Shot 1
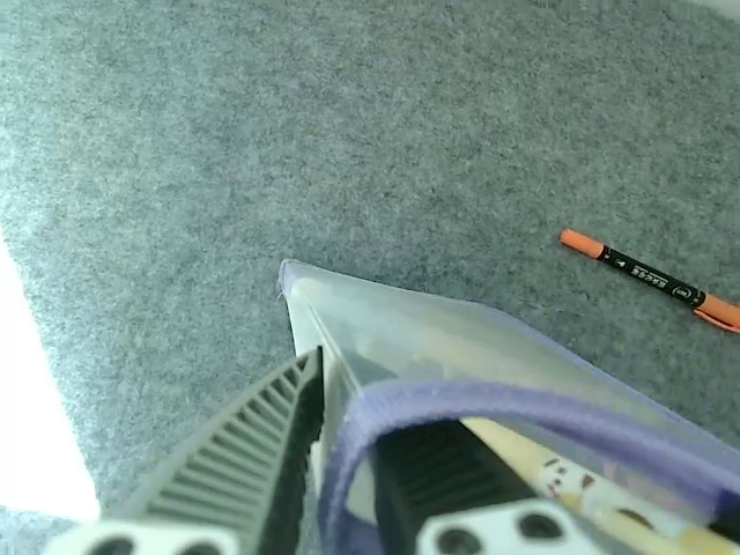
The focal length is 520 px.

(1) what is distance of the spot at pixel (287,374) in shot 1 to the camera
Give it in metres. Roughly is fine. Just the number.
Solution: 0.13
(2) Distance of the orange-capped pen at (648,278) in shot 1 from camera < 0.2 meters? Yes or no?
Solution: no
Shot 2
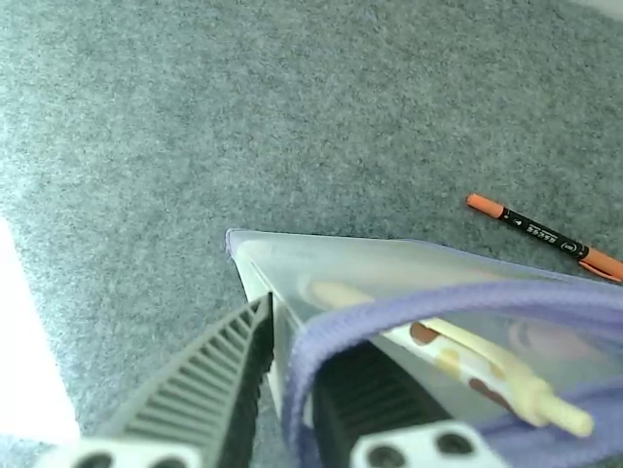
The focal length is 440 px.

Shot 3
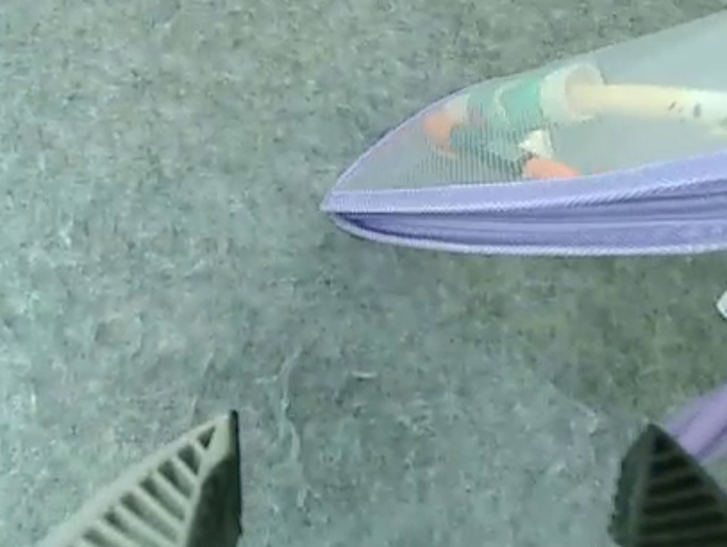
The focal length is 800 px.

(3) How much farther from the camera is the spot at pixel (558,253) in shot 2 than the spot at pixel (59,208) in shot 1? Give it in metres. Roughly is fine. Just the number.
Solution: 0.06
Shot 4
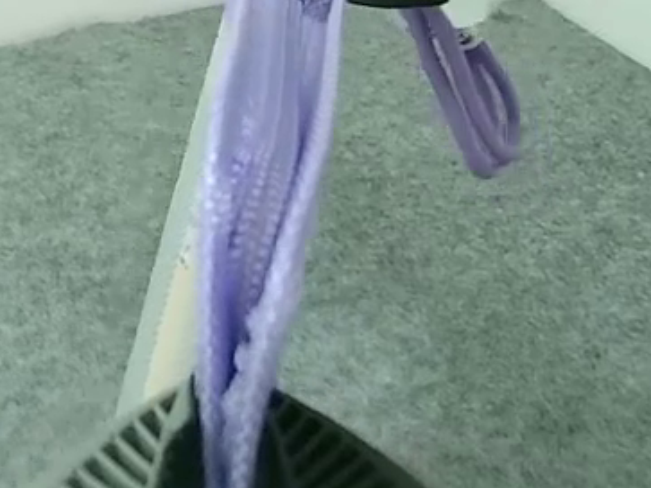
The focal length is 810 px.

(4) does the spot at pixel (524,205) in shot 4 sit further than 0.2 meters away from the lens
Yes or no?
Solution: yes
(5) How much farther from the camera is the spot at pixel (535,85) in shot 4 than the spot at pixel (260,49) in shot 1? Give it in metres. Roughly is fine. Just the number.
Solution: 0.30
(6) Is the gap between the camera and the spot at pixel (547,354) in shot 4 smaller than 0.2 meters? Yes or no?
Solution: no
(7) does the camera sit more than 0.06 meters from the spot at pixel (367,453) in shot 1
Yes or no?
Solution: yes
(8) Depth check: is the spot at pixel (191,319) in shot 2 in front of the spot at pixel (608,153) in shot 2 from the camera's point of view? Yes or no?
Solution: yes
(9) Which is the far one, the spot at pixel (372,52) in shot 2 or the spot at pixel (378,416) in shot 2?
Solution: spot at pixel (372,52) in shot 2
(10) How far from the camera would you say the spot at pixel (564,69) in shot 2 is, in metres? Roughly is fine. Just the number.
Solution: 0.38
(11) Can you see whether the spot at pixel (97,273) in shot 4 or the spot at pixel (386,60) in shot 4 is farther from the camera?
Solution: spot at pixel (386,60) in shot 4
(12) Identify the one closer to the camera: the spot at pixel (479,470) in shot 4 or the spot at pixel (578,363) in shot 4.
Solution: spot at pixel (479,470) in shot 4
